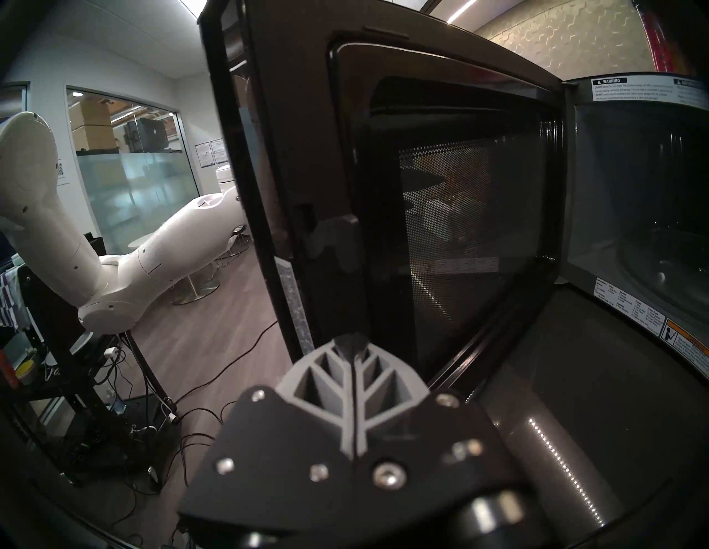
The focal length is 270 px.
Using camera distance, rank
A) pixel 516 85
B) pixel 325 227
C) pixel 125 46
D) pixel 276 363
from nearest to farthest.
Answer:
pixel 325 227 < pixel 516 85 < pixel 276 363 < pixel 125 46

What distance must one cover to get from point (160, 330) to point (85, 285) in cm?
248.2

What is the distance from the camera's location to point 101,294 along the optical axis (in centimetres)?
33.3

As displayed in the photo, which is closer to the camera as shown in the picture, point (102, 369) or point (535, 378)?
point (535, 378)

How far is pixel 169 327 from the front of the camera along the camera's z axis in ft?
7.660

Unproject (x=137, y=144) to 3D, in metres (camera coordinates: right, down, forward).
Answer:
(-2.843, -1.648, 3.113)

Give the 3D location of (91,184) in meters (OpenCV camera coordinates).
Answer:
(-2.654, -0.851, 2.275)

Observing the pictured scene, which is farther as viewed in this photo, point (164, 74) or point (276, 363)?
point (164, 74)

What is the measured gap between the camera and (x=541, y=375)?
0.257 m

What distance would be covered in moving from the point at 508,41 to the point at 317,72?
1092 millimetres

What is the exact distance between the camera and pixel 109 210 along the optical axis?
251.6cm

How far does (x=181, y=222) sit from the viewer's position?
33.2 cm

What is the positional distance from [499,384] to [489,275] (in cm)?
11.8

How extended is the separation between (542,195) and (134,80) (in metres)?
4.650

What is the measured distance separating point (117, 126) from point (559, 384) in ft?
14.416

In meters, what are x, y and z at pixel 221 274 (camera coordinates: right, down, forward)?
(-1.700, 0.077, 3.450)

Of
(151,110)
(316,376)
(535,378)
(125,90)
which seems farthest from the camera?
(151,110)

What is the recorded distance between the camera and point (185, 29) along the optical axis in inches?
99.93

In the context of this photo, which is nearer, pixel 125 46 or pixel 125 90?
pixel 125 46

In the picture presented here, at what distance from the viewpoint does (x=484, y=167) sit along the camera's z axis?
234mm

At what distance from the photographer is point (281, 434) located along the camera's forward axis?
0.196 ft

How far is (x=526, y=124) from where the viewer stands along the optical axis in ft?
0.894

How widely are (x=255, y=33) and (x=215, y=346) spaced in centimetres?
219.3
